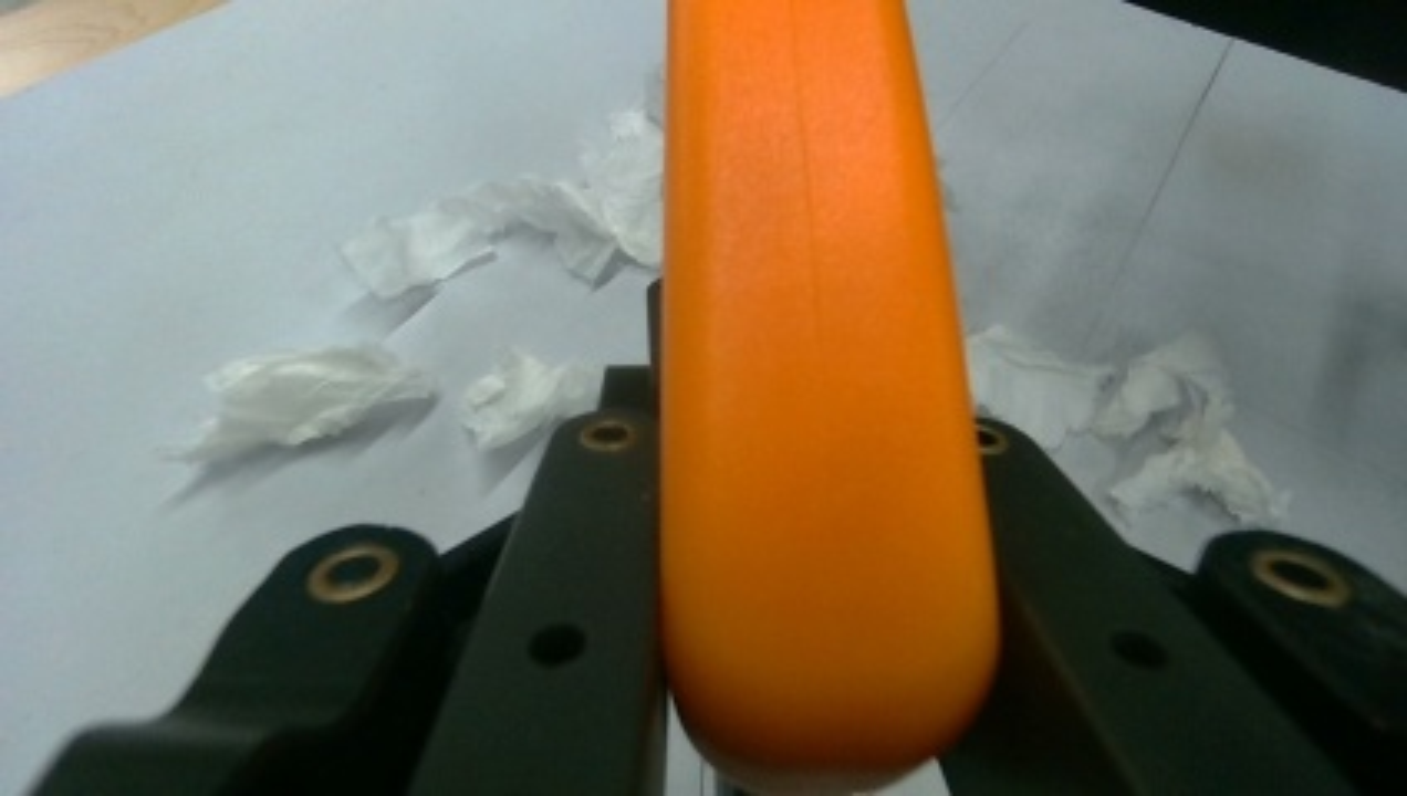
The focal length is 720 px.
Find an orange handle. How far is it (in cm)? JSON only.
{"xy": [827, 595], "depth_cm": 6.1}
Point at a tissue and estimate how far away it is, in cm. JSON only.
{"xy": [296, 396], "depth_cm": 19.8}
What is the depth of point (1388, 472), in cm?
22.9
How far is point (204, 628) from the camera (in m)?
0.178
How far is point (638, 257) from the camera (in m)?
0.250
